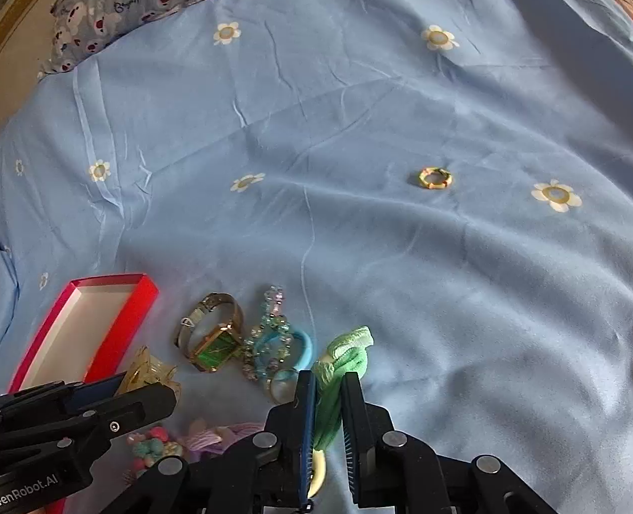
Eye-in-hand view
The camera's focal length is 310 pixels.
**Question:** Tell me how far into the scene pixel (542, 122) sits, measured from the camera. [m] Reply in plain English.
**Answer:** Approximately 0.276 meters.

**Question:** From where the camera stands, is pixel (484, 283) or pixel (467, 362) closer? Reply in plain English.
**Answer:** Pixel (467, 362) is in front.

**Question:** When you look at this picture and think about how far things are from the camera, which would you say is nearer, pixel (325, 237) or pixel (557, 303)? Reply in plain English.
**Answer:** Pixel (557, 303) is nearer.

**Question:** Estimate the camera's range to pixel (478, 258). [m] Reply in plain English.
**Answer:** About 0.165 meters.

